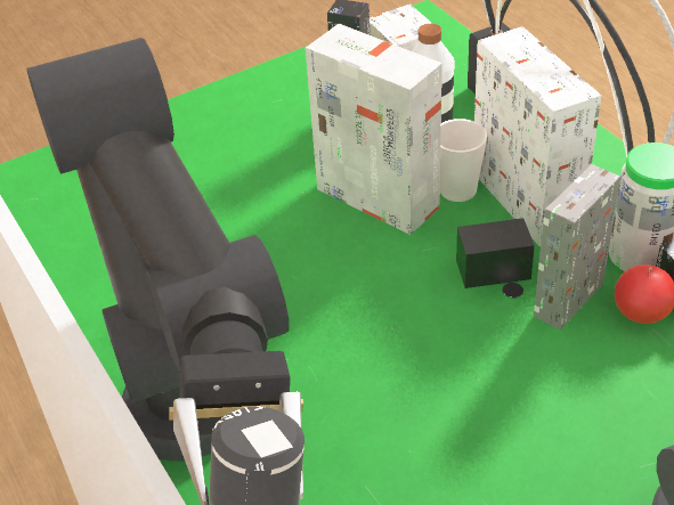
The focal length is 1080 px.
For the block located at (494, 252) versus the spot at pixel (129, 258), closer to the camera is the spot at pixel (129, 258).
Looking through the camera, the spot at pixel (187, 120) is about 5.1 ft away.
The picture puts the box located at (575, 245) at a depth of 3.7 ft.
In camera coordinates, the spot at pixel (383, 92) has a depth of 4.0 ft.
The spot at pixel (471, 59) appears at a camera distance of 5.0 ft.
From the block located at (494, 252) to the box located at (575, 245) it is 0.4 ft.
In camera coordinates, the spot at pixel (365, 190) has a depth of 4.5 ft.
